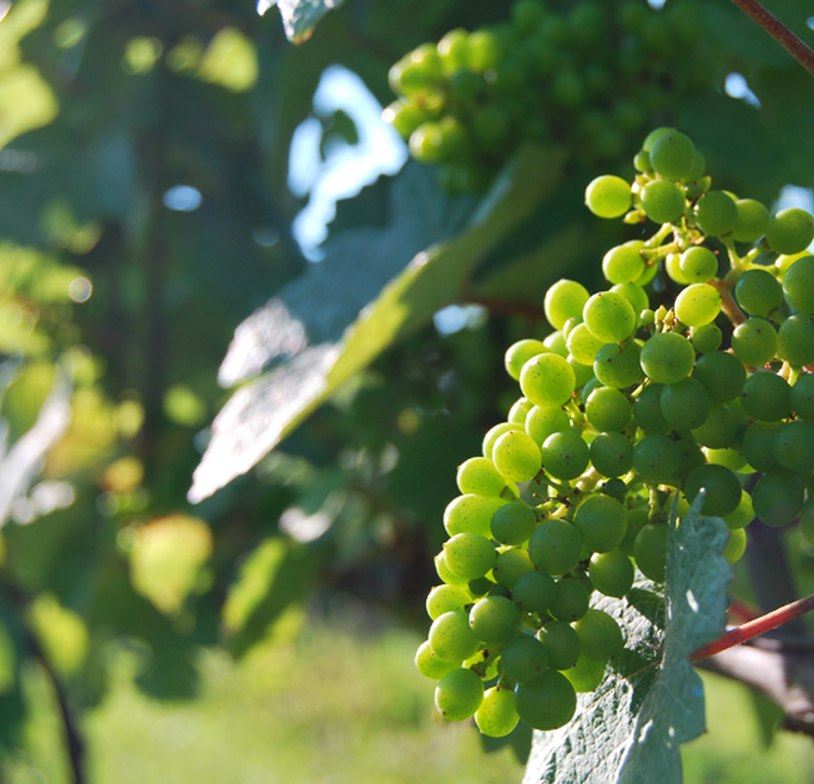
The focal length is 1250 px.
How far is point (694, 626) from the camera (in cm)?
21.2
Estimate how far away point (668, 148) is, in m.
0.248
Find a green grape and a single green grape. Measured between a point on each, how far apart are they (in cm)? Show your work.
Green grape: at (546, 701), depth ≈ 22.8 cm
Single green grape: at (459, 694), depth ≈ 23.3 cm
Difference in the image plane ≈ 1.6 cm
Depth difference = 23.3 - 22.8 = 0.5 cm
Total distance = √(difference in the image plane² + depth difference²) = √(1.6² + 0.5²) = 1.7 cm
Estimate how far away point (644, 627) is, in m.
0.247
